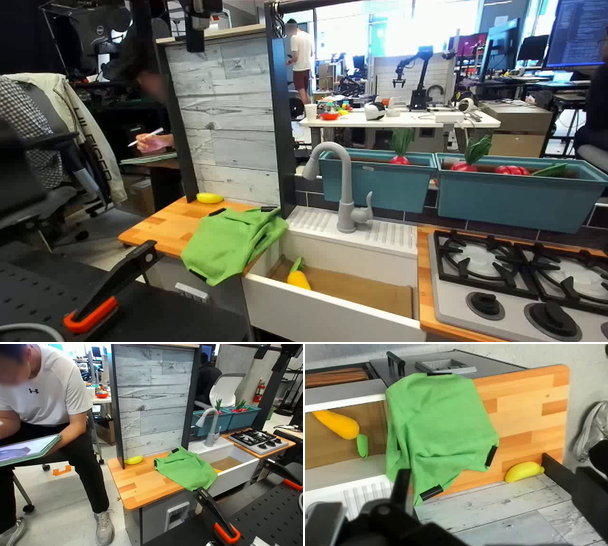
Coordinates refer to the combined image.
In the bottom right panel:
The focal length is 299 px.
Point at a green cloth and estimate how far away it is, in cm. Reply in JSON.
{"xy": [444, 421], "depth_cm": 58.9}
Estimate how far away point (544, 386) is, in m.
0.641
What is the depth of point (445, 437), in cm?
59.9
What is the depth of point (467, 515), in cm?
63.3
